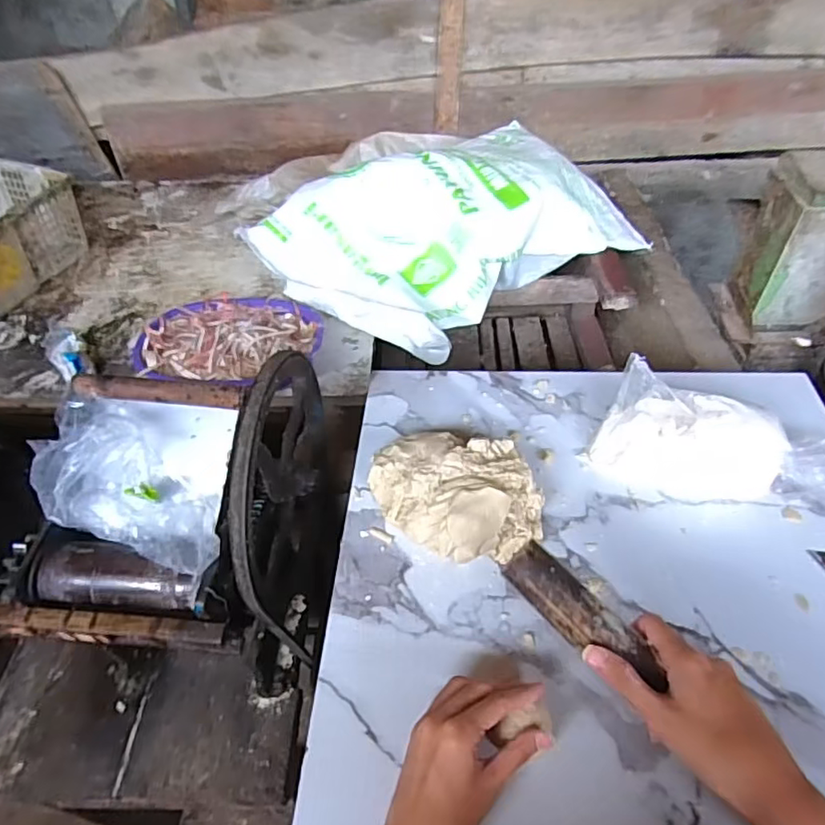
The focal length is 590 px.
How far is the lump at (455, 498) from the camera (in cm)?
54.5
